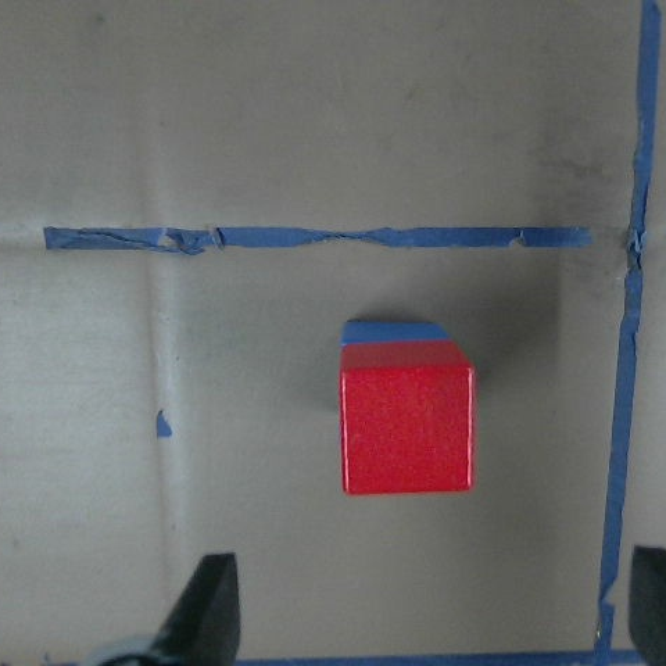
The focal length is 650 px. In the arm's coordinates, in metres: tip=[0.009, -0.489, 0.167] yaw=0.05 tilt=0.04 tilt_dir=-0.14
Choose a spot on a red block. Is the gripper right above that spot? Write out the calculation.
Red block: pixel (405, 391)
Spot straight below the gripper: (407, 466)
Error right in the image ≈ -0.001 m
Error up in the image ≈ 0.028 m
Image right, in the arm's axes = (cos(yaw), sin(yaw)) = (cos(0.05), sin(0.05)) = (0.999, 0.050)
Image up, in the arm's axes = (-sin(yaw), cos(yaw)) = (-0.050, 0.999)
Move = error right × image right + error up × image up = -0.001 × (0.999, 0.050) + 0.028 × (-0.050, 0.999) = (-0.002, 0.028) m
New position = tip + move = (0.009, -0.489) + (-0.002, 0.028) = (0.007, -0.461) m
Length of the move = √((-0.002)² + 0.028²) = 0.028 m
Lined up (within 0.02 m)? 0.028 ≥ 0.02, so no
